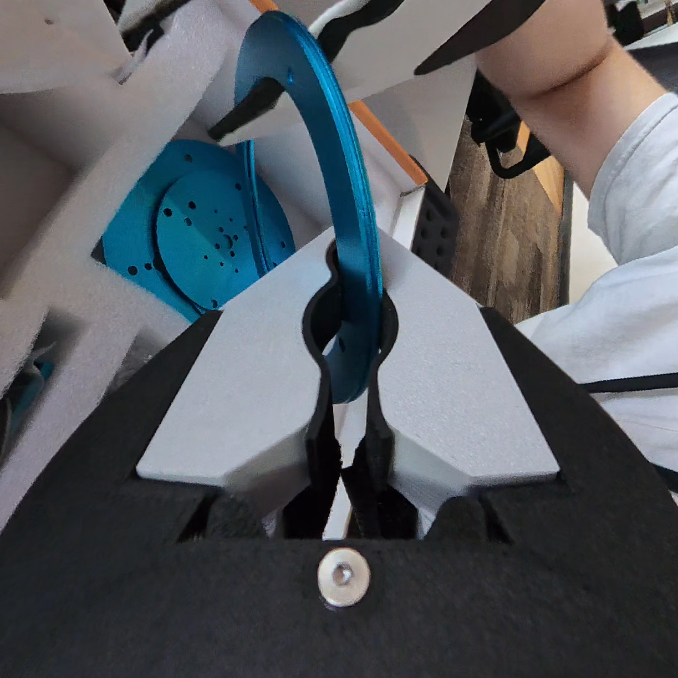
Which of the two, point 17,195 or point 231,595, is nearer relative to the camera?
point 231,595

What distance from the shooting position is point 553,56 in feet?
1.041

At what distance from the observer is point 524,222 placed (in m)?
2.415

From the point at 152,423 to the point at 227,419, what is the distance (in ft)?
0.039

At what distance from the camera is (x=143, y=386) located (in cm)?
8.3

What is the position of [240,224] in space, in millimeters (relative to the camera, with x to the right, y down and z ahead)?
(-56, -69, 253)

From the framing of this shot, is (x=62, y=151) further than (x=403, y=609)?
Yes

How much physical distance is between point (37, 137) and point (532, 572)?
226mm

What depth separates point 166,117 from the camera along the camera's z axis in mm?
169

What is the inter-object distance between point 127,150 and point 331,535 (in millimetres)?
170

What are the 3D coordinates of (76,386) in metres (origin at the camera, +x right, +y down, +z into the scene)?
(-0.081, 0.012, 0.147)

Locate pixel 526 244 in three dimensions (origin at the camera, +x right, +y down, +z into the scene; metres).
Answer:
(1.068, -0.552, 2.422)

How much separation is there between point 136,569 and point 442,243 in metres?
0.372

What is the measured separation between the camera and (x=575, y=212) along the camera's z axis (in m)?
2.924

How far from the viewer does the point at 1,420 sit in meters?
0.143

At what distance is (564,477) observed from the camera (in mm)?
67

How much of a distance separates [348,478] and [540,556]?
235mm

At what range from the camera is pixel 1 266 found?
0.181 metres

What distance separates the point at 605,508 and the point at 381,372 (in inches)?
1.50

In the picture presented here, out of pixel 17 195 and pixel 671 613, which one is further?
pixel 17 195

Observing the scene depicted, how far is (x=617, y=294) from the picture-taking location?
37.0cm
